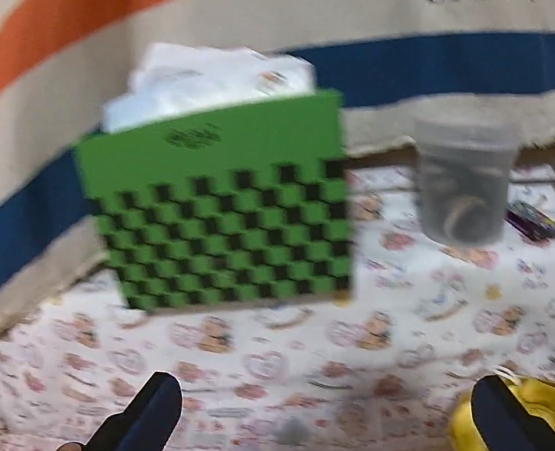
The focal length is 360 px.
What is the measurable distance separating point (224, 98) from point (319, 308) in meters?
0.170

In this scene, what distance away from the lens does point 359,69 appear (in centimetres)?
29.7

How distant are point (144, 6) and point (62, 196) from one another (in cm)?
18.2

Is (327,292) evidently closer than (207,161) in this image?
No

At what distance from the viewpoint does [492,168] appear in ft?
0.800

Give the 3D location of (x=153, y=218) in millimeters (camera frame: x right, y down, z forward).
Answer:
(-82, -6, 228)

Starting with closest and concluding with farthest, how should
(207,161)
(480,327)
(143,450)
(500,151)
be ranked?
(143,450), (207,161), (500,151), (480,327)

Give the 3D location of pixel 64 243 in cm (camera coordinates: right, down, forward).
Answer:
(-19.6, 0.9, 28.7)

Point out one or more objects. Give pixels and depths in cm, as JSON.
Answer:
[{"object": "green checkered box", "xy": [221, 212], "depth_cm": 22.3}, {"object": "frosted plastic tub", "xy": [466, 183], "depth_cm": 25.3}]

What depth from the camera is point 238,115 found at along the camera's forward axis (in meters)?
0.200

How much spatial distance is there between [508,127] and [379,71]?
125 millimetres

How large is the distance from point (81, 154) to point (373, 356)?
0.278 m

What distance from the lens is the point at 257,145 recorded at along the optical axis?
0.206 meters

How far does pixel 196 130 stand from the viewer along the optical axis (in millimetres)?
204

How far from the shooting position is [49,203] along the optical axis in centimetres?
26.6

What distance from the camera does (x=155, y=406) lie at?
0.090 m

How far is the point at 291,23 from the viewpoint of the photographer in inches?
10.93

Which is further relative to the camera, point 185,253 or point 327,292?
point 327,292
